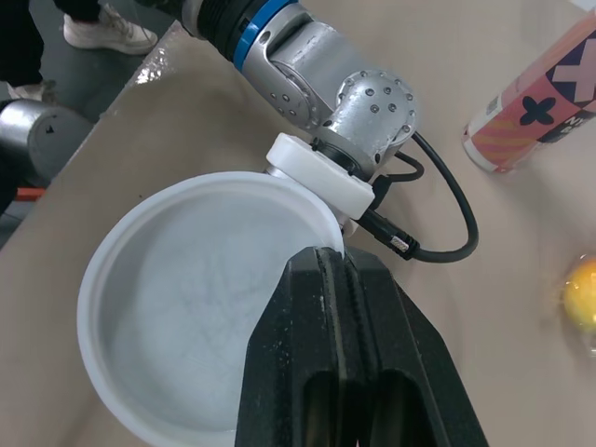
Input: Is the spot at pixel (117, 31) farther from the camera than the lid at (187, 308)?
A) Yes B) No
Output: A) Yes
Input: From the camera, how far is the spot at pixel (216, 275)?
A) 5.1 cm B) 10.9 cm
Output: B) 10.9 cm
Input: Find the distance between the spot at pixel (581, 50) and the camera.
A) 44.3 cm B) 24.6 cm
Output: B) 24.6 cm
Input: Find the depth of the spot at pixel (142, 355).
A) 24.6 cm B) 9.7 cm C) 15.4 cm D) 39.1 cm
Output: B) 9.7 cm
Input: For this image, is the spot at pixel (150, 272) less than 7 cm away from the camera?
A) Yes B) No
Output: B) No
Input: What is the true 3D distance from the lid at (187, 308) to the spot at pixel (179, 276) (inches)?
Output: 0.4 in
